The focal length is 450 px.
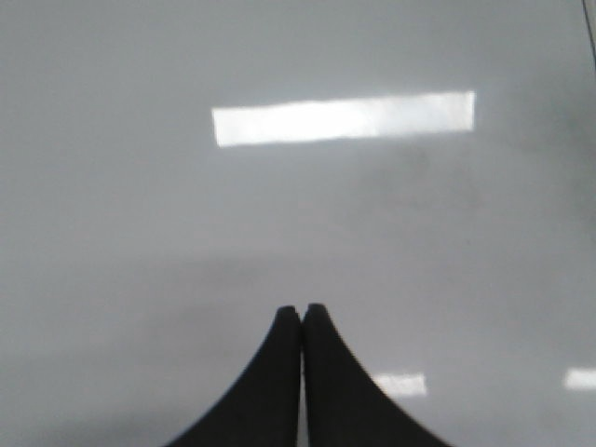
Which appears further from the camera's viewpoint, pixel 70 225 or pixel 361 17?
pixel 361 17

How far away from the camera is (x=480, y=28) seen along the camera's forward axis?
0.198 m

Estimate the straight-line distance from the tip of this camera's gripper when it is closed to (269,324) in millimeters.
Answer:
54

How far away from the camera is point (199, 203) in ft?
0.588

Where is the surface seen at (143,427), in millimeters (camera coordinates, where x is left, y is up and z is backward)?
(55, -75, -161)

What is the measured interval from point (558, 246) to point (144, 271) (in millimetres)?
157

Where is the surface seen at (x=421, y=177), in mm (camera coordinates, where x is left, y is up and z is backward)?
(-48, 14, -181)

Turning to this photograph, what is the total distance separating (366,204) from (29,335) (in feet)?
0.441

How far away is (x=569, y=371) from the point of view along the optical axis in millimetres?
163

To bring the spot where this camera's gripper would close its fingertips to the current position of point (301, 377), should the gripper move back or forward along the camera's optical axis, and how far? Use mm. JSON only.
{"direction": "back", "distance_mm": 29}

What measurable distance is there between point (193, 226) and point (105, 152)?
48mm

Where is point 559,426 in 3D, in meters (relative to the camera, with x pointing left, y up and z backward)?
(-0.089, -0.074, -0.159)

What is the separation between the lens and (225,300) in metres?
0.170

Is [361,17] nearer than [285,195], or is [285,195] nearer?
[285,195]

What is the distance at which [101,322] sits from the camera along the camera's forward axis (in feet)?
0.555

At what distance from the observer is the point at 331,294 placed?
170mm

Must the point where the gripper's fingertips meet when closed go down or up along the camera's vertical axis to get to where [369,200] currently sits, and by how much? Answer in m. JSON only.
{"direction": "up", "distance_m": 0.037}

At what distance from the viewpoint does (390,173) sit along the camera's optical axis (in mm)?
182

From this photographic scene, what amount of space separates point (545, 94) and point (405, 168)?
0.067 metres

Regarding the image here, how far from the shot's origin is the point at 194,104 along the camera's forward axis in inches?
7.47

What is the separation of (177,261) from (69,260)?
4.1 cm

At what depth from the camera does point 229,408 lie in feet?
0.234

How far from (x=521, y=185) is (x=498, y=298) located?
0.046m

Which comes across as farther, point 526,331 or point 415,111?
point 415,111

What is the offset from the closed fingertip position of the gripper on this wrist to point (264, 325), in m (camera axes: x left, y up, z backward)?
(0.014, -0.009, -0.051)
